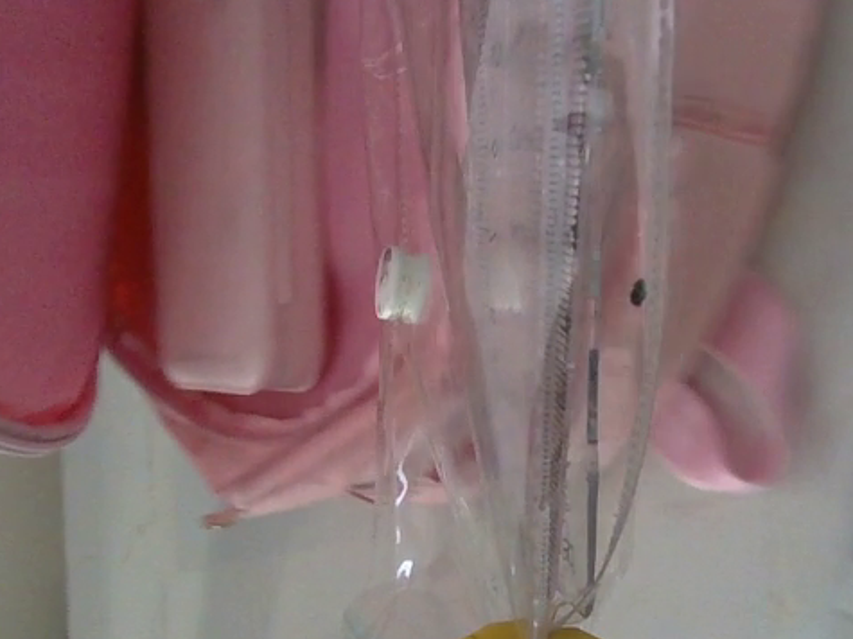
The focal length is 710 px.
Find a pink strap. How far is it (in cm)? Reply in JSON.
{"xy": [726, 415], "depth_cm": 21.7}
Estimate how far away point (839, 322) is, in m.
0.195
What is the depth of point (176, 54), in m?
0.273
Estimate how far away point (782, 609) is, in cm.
20.9
